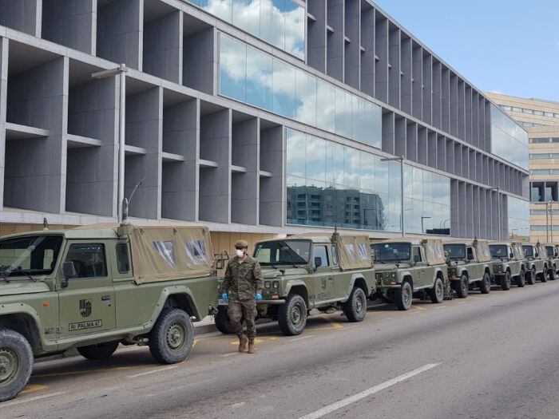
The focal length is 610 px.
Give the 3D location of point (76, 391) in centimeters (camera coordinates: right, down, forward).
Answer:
(-259, 232, 785)

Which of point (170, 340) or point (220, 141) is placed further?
point (220, 141)

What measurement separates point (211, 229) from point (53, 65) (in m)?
9.77

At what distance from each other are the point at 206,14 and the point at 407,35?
25.9 meters

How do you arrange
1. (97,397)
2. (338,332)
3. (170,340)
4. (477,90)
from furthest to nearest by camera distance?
(477,90) → (338,332) → (170,340) → (97,397)

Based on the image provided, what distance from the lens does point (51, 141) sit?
22.9 meters

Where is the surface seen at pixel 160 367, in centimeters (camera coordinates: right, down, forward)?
(-183, 243, 940)

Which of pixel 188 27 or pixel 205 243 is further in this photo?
pixel 188 27

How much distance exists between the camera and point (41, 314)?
7710 mm

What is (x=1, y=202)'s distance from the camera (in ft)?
68.0

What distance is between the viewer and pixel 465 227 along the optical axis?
5858cm

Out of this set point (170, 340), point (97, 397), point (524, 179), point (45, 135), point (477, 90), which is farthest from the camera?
point (524, 179)

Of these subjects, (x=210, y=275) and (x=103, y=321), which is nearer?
(x=103, y=321)

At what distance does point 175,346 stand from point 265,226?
22514 mm

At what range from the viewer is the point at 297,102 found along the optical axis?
34485 millimetres

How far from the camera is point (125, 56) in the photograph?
2607 centimetres

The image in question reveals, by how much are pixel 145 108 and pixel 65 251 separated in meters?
19.3

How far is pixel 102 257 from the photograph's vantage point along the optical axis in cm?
885

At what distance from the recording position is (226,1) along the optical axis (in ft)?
98.6

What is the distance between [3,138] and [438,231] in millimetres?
39729

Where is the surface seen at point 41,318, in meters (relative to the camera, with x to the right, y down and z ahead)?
(-2.97, 1.37, 7.71)

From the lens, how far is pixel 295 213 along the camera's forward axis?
33.9 m

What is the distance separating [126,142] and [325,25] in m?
16.9
